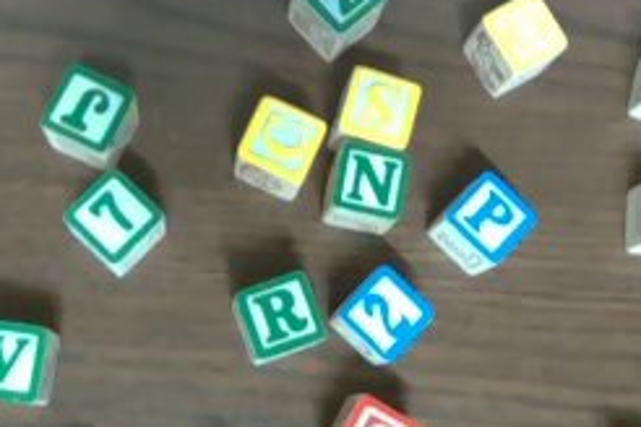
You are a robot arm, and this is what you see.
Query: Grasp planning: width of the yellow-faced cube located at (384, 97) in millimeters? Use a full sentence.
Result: Measured across, the yellow-faced cube located at (384, 97) comes to 31 mm.
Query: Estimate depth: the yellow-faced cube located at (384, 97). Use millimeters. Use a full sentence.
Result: The distance from the camera to the yellow-faced cube located at (384, 97) is 359 mm.
